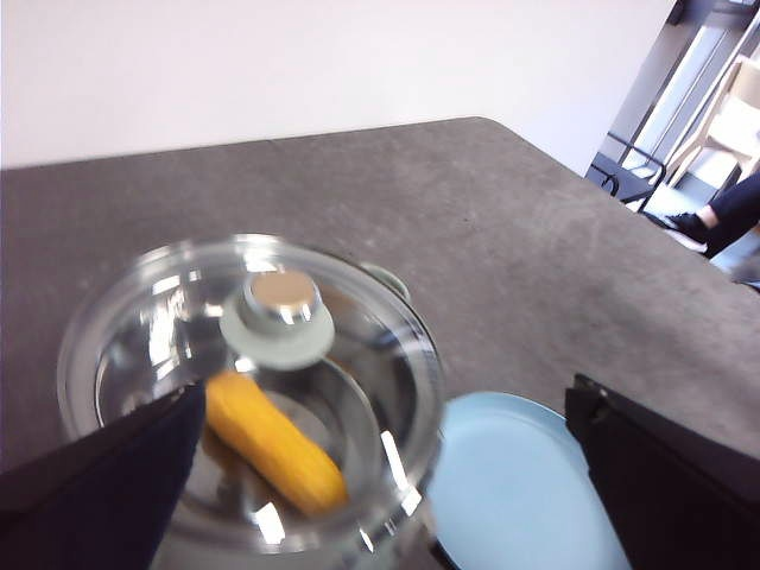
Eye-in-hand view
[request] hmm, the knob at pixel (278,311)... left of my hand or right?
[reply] left
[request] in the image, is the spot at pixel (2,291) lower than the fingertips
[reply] no
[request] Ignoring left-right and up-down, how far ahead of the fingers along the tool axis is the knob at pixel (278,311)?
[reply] 17.5 cm
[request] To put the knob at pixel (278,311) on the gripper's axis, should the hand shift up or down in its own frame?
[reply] down
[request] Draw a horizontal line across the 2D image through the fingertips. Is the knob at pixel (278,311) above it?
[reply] yes
